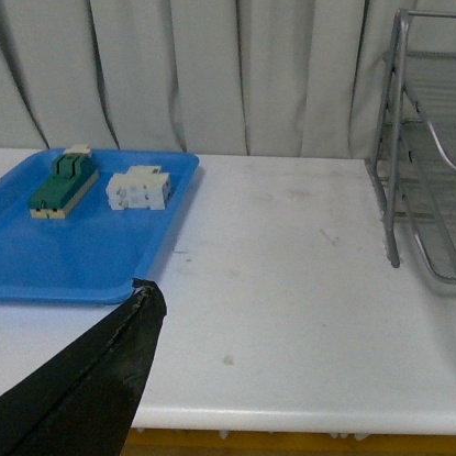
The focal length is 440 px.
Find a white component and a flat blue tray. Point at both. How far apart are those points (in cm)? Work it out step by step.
White component: at (138, 188), depth ≈ 58.9 cm
Flat blue tray: at (10, 257), depth ≈ 51.0 cm
Gap in the image plane ≈ 15.0 cm
Depth gap = 58.9 − 51.0 = 7.9 cm
Total distance = √(gap in the image plane² + depth gap²) = √(15.0² + 7.9²) = 17.0 cm
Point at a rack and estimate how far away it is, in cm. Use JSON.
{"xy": [392, 148], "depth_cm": 52.1}
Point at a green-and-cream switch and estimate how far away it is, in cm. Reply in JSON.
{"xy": [60, 181], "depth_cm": 60.6}
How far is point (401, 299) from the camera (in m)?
0.467
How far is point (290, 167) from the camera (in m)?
0.727
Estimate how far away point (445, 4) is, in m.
0.605
